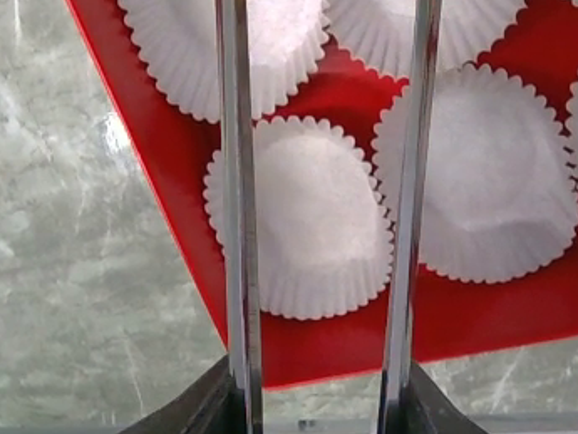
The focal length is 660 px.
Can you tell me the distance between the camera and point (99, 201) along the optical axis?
28.3cm

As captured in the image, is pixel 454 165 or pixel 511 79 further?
pixel 454 165

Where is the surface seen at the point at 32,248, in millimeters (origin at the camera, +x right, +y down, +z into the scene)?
(-112, 15, 298)

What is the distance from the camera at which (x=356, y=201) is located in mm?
239

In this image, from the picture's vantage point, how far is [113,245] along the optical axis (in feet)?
0.954

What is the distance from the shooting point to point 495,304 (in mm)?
231

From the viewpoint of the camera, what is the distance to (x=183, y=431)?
0.313 feet

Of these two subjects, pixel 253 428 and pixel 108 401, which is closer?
pixel 253 428

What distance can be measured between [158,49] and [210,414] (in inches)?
5.88

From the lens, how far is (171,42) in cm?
22.4

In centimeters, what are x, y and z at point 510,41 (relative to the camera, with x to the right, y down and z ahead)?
(7.5, -5.9, 22.3)

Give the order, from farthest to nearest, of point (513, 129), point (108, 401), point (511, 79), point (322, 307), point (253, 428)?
point (108, 401), point (322, 307), point (513, 129), point (511, 79), point (253, 428)

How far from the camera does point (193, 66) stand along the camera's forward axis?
22.8 cm

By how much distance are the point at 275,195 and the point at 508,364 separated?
133 millimetres

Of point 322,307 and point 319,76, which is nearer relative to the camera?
point 319,76

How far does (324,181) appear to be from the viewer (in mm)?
240

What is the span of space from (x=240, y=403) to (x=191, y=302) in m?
0.183

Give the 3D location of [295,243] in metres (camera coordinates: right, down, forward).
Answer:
(0.003, 0.011, 0.256)

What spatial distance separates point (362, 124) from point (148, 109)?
0.074 meters

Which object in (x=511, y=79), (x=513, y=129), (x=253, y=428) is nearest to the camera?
(x=253, y=428)

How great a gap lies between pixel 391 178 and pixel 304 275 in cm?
5.6

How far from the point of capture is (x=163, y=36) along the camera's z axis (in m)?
0.223

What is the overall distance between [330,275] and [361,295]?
0.014m
